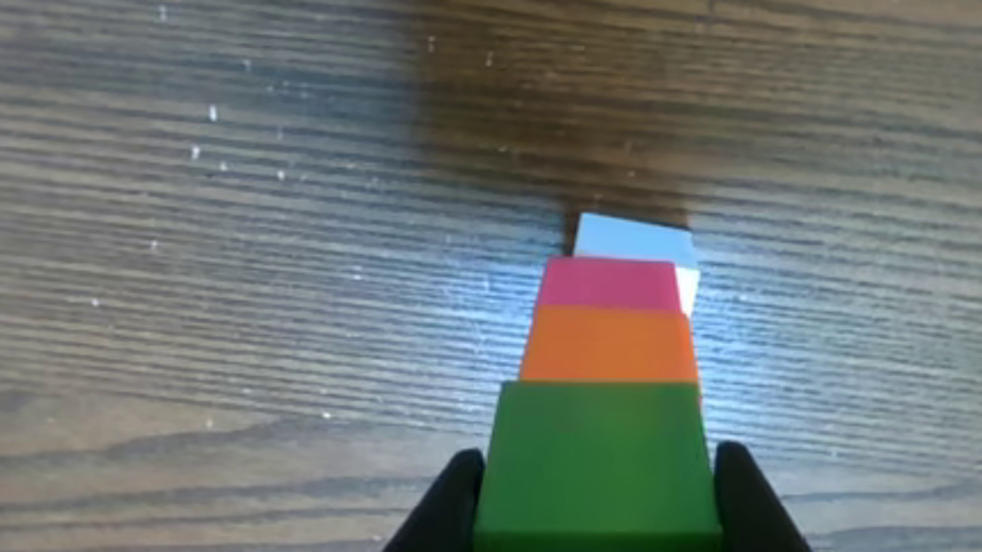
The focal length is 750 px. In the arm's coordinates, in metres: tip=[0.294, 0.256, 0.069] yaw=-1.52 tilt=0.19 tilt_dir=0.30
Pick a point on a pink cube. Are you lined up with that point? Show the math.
Pink cube: pixel (619, 282)
Going straight down, the gripper lands at: (582, 497)
Gap right in the image ≈ 0.004 m
Gap up in the image ≈ 0.016 m
Image right, in the arm's axes = (cos(yaw), sin(yaw)) = (cos(-1.52), sin(-1.52)) = (0.051, -0.999)
Image up, in the arm's axes = (-sin(yaw), cos(yaw)) = (0.999, 0.051)
Move = gap right · image right + gap up · image up = 0.004 · (0.051, -0.999) + 0.016 · (0.999, 0.051) = (0.016, -0.003) m
Target = tip + move = (0.294, 0.256) + (0.016, -0.003) = (0.310, 0.253) m
Length of the move = √(0.016² + (-0.003)²) = 0.016 m
Lined up (within 0.02 m)? 0.016 < 0.02, so yes
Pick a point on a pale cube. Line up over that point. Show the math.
Pale cube: pixel (632, 239)
Going straight down, the gripper lands at: (582, 497)
Gap right in the image ≈ 0.007 m
Gap up in the image ≈ 0.014 m
Image right, in the arm's axes = (cos(yaw), sin(yaw)) = (cos(-1.52), sin(-1.52)) = (0.051, -0.999)
Image up, in the arm's axes = (-sin(yaw), cos(yaw)) = (0.999, 0.051)
Move = gap right · image right + gap up · image up = 0.007 · (0.051, -0.999) + 0.014 · (0.999, 0.051) = (0.014, -0.006) m
Target = tip + move = (0.294, 0.256) + (0.014, -0.006) = (0.308, 0.250) m
Length of the move = √(0.014² + (-0.006)²) = 0.015 m
Lined up before the move (within 0.02 m)? 0.015 < 0.02, so yes
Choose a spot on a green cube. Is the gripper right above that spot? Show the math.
Green cube: pixel (600, 548)
Going straight down, the gripper lands at: (582, 497)
Gap right in the image ≈ 0.003 m
Gap up in the image ≈ 0.007 m (measured in the arm's xy plane; from this camera angle, the point appears below the landing spot)
Image right, in the arm's axes = (cos(yaw), sin(yaw)) = (cos(-1.52), sin(-1.52)) = (0.051, -0.999)
Image up, in the arm's axes = (-sin(yaw), cos(yaw)) = (0.999, 0.051)
Move = gap right · image right + gap up · image up = 0.003 · (0.051, -0.999) + 0.007 · (0.999, 0.051) = (0.007, -0.003) m
Target = tip + move = (0.294, 0.256) + (0.007, -0.003) = (0.301, 0.253) m
Length of the move = √(0.007² + (-0.003)²) = 0.008 m
Lined up (within 0.02 m)? 0.008 < 0.02, so yes
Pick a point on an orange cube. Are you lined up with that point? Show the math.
Orange cube: pixel (612, 344)
Going straight down, the gripper lands at: (582, 497)
Gap right in the image ≈ 0.004 m
Gap up in the image ≈ 0.014 m
Image right, in the arm's axes = (cos(yaw), sin(yaw)) = (cos(-1.52), sin(-1.52)) = (0.051, -0.999)
Image up, in the arm's axes = (-sin(yaw), cos(yaw)) = (0.999, 0.051)
Move = gap right · image right + gap up · image up = 0.004 · (0.051, -0.999) + 0.014 · (0.999, 0.051) = (0.014, -0.003) m
Target = tip + move = (0.294, 0.256) + (0.014, -0.003) = (0.308, 0.253) m
Length of the move = √(0.014² + (-0.003)²) = 0.014 m
Lined up (within 0.02 m)? 0.014 < 0.02, so yes
